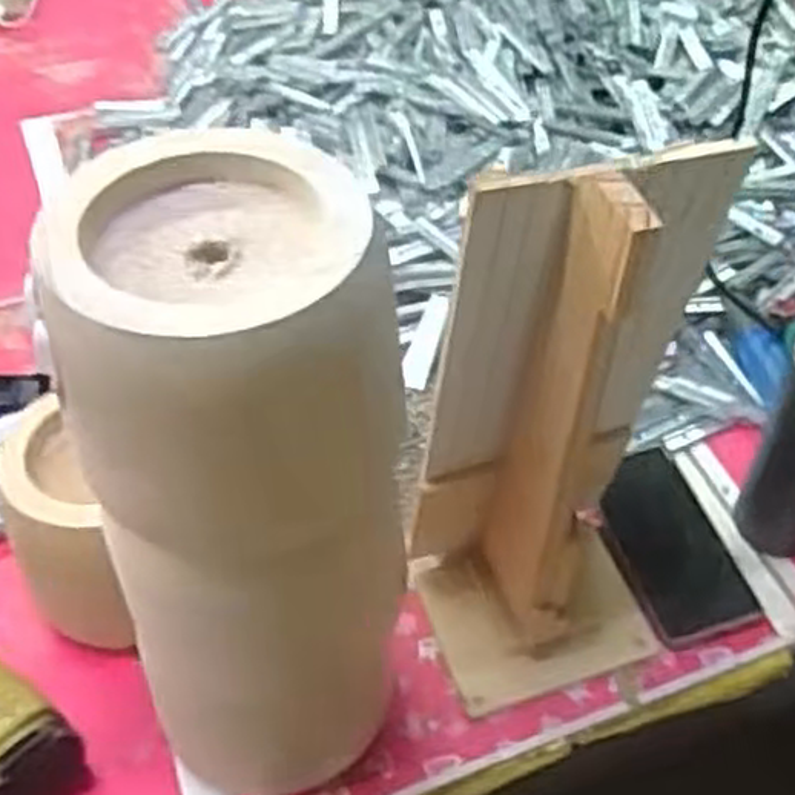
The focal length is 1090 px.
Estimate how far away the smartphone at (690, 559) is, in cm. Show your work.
Edges: (622, 461), (724, 632)
Actual span across the view ≈ 14.4 cm
Apparent span = √((724 − 622)² + (632 − 461)²) = 199 px
Depth = focal length × actual span / apparent span = 1090 × 14.4 / 199 = 78.9 cm
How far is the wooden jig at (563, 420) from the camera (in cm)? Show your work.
Edges: (617, 161), (513, 705)
Actual span across the view ≈ 31.2 cm
Apparent span = √((617 − 513)² + (705 − 161)²) = 554 px
Depth = focal length × actual span / apparent span = 1090 × 31.2 / 554 = 61.4 cm
